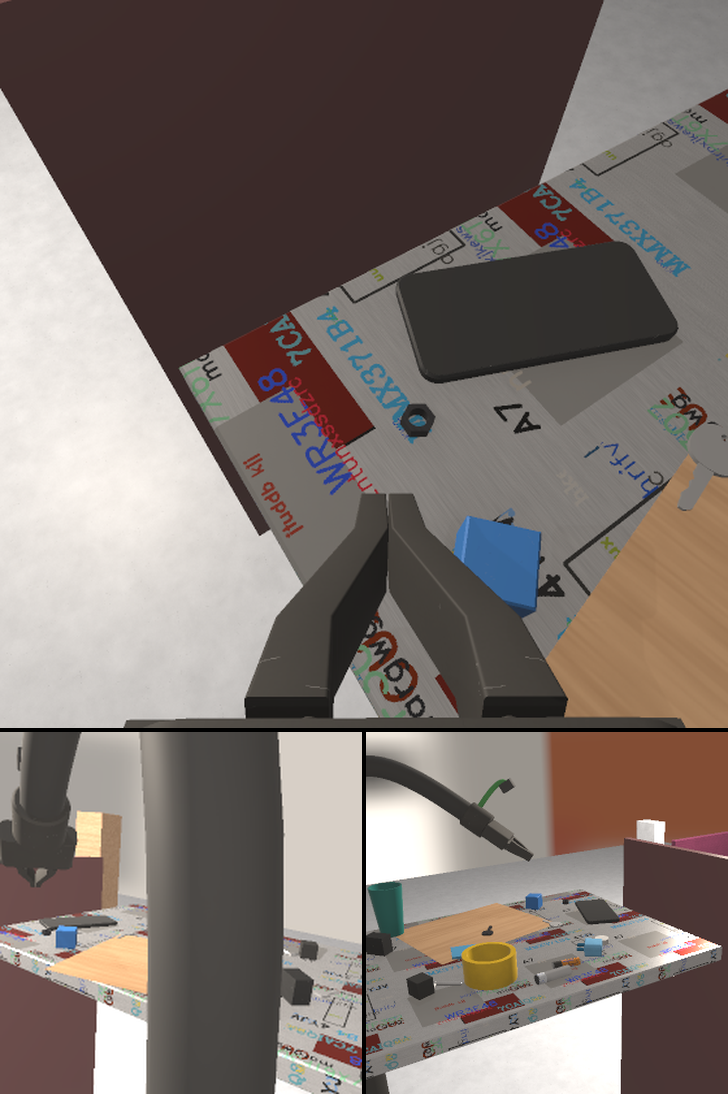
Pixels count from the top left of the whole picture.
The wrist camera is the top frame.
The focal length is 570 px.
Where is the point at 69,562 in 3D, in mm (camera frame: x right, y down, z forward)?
(-595, 401, 1154)

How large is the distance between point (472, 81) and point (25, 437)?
1228 mm

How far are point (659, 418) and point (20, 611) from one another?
1.231m

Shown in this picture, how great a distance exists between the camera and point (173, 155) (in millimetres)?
414

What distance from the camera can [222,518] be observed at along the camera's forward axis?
3.949 feet

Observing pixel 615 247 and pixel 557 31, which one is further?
pixel 557 31

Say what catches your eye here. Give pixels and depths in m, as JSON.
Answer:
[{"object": "key", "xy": [706, 461], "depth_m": 0.301}, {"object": "cube", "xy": [502, 559], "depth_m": 0.245}, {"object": "phone", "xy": [531, 310], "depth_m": 0.343}, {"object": "nut", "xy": [419, 411], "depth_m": 0.312}]

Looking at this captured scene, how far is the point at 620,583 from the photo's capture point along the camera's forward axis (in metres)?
0.272

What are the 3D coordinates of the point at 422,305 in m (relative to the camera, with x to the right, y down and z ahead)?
(0.035, -0.035, 0.344)

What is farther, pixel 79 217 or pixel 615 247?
pixel 79 217

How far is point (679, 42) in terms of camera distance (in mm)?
2129

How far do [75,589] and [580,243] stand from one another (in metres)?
1.159

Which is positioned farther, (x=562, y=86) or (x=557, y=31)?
(x=562, y=86)

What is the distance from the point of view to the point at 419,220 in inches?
25.82

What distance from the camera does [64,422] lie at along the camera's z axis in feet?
4.303

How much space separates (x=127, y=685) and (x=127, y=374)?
0.670m

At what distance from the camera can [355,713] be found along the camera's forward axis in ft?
3.372

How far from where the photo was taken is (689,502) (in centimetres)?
29.0
